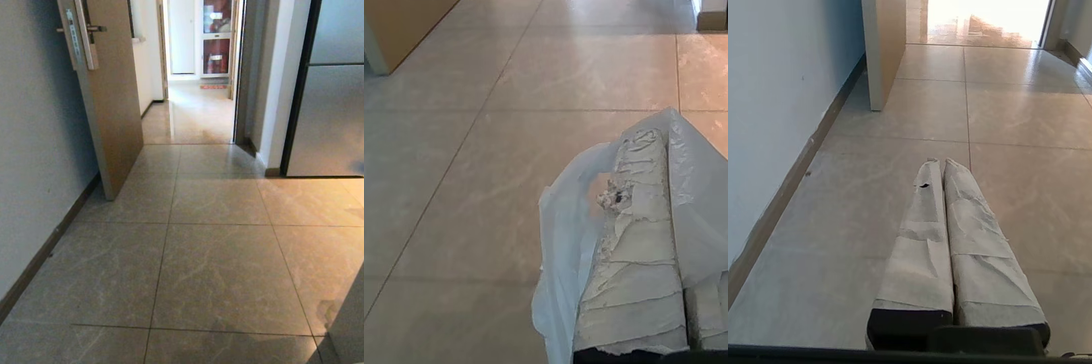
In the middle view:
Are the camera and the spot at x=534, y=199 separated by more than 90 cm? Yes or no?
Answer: Yes.
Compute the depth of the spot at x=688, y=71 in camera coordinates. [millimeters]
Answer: 1409 mm.
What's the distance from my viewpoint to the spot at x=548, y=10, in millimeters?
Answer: 1939 mm.
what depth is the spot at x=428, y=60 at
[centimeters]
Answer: 170.3 cm.
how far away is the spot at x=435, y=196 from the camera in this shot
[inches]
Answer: 44.8 in.
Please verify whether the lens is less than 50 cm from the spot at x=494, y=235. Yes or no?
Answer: No.
